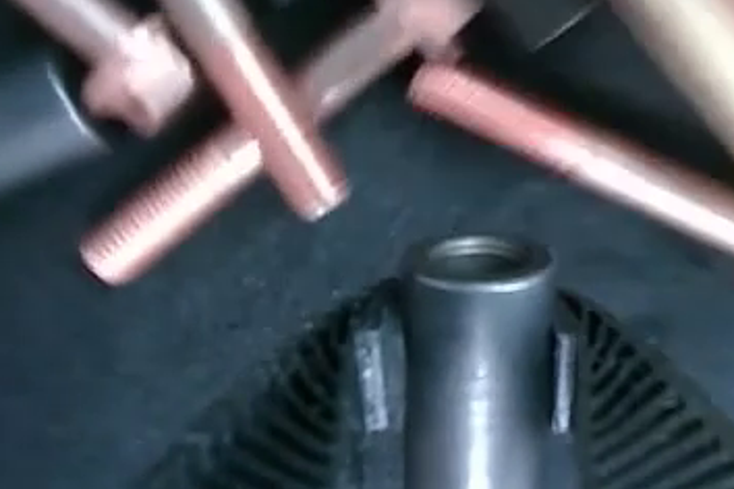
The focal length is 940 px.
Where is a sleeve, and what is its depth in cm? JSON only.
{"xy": [477, 386], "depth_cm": 11.9}
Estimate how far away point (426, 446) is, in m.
0.123
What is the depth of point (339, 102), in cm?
15.5
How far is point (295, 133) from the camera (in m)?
0.147
